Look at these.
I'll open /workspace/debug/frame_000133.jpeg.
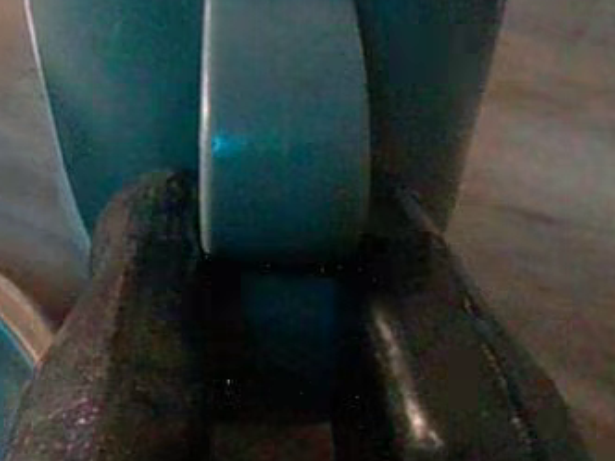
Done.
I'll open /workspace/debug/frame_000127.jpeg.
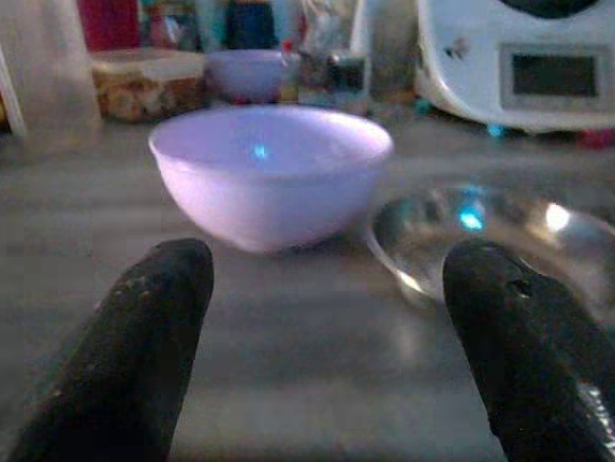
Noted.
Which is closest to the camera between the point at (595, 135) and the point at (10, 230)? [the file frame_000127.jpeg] The nearer one is the point at (10, 230).
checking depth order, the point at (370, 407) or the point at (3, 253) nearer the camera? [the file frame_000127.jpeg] the point at (370, 407)
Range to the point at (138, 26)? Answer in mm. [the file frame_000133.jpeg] I'd say 92 millimetres.
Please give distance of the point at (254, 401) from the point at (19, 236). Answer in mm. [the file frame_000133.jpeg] Approximately 110 millimetres.
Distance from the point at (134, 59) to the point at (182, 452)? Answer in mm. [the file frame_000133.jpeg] It's about 55 millimetres.
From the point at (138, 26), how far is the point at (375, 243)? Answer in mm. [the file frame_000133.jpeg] approx 42 millimetres
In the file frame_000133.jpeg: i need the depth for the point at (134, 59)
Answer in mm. It's roughly 95 millimetres from the lens.
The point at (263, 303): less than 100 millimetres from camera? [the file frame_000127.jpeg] no
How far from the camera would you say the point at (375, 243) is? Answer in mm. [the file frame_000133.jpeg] Depth: 75 millimetres.
